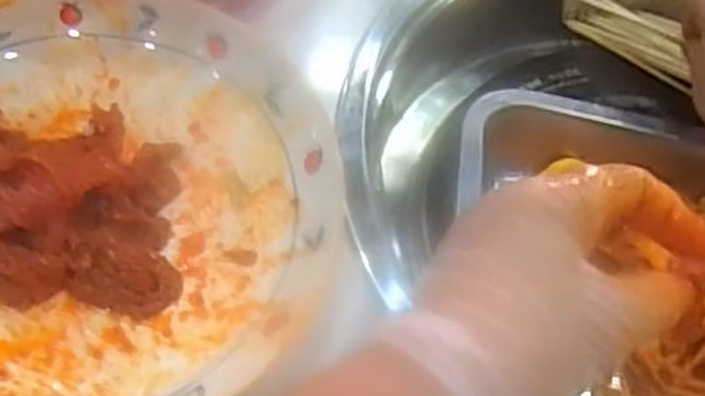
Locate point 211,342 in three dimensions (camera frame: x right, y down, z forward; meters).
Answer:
(-0.058, 0.058, 0.333)

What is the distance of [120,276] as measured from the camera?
0.332 meters

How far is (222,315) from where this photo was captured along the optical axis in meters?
0.341

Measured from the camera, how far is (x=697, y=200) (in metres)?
0.492

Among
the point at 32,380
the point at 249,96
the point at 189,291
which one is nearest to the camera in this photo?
the point at 32,380

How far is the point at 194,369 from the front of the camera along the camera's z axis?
32.4 cm

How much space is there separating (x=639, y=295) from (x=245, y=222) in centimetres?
15.8

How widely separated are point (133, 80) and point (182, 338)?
0.461 feet

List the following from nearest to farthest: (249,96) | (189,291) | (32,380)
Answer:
(32,380) < (189,291) < (249,96)

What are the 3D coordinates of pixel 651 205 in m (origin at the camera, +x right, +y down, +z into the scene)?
(0.114, 0.001, 0.345)

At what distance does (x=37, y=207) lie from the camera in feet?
1.068

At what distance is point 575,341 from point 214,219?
0.160 metres

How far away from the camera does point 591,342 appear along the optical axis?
0.294m

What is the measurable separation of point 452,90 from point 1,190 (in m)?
0.309

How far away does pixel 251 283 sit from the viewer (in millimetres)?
351

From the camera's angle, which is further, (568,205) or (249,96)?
(249,96)

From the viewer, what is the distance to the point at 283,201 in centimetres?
37.1

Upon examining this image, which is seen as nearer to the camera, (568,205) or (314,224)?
(568,205)

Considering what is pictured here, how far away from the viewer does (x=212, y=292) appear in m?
0.348

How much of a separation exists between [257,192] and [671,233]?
16.9 centimetres

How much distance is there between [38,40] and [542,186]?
0.249 metres

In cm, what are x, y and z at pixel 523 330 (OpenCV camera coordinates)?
(5.3, 4.1, 28.2)
